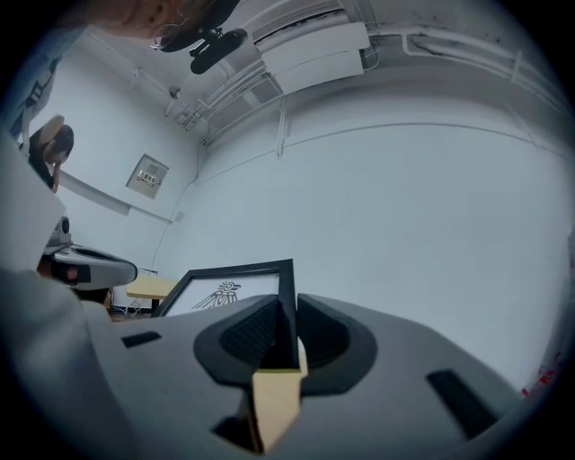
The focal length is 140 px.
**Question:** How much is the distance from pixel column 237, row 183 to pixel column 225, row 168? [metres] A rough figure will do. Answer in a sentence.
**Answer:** Pixel column 237, row 183 and pixel column 225, row 168 are 0.4 m apart.

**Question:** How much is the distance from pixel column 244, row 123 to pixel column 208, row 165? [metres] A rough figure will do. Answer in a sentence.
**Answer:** Pixel column 244, row 123 and pixel column 208, row 165 are 0.7 m apart.

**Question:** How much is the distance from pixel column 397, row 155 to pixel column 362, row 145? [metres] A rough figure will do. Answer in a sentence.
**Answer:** Pixel column 397, row 155 and pixel column 362, row 145 are 0.2 m apart.

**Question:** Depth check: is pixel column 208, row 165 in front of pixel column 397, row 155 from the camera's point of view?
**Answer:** Nope

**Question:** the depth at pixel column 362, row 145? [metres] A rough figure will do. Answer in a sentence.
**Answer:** Measured from the camera, pixel column 362, row 145 is 0.6 m away.

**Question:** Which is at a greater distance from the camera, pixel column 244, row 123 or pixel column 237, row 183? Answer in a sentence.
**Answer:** Ranking pixel column 244, row 123 and pixel column 237, row 183 by depth, the farther comes out as pixel column 244, row 123.

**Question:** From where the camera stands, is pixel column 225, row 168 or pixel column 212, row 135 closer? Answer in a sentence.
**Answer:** Comparing pixel column 225, row 168 and pixel column 212, row 135, the smaller distance from the camera belongs to pixel column 225, row 168.

